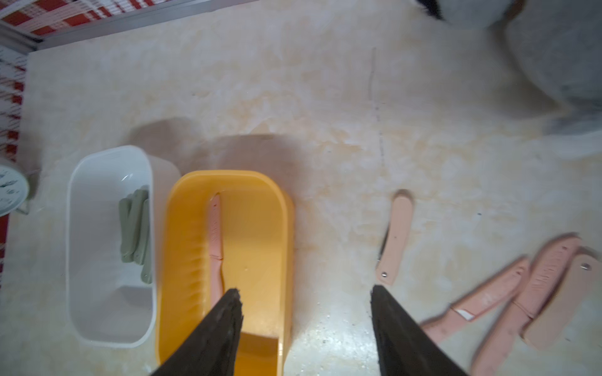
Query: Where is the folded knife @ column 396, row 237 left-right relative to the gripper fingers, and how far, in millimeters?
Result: 112 millimeters right
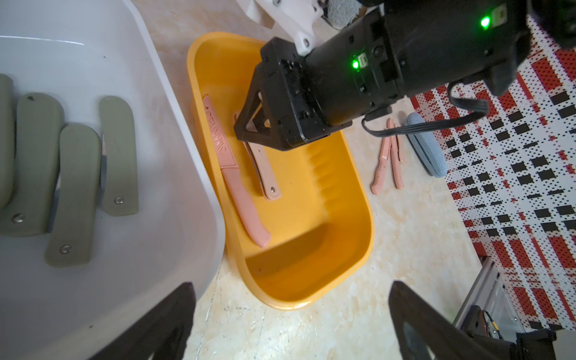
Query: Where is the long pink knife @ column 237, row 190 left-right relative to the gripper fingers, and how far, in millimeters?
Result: 56 millimeters left
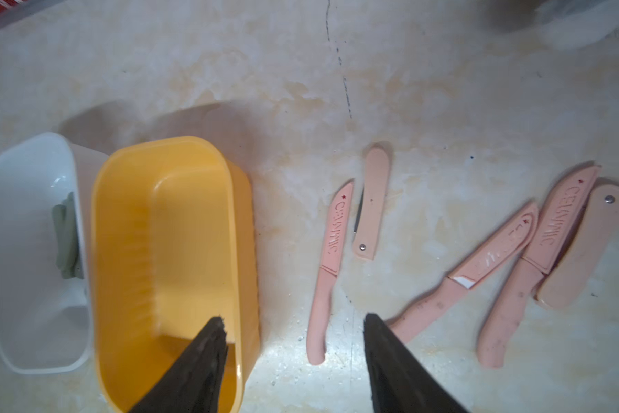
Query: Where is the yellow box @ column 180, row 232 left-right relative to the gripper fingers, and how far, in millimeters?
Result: 138 millimeters left
